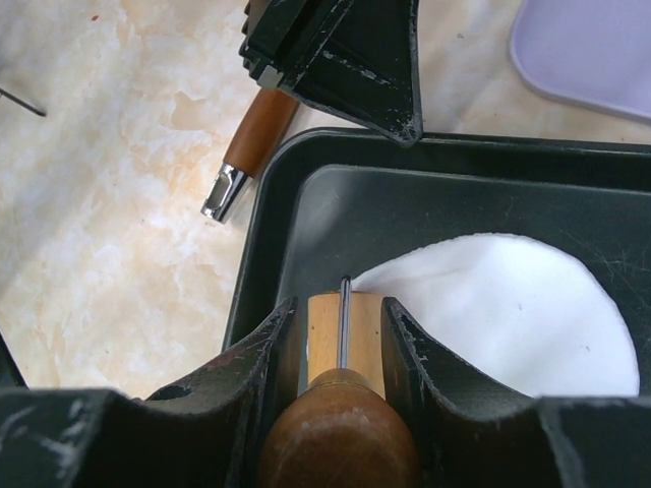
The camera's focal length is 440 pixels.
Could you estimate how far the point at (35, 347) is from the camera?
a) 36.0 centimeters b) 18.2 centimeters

a

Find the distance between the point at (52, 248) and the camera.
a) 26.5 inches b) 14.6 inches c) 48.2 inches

b

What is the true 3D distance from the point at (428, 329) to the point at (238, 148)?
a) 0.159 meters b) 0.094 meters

a

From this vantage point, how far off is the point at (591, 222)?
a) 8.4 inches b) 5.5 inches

a

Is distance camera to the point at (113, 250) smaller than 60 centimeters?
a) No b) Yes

b

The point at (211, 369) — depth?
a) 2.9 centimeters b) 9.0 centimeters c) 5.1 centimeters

b

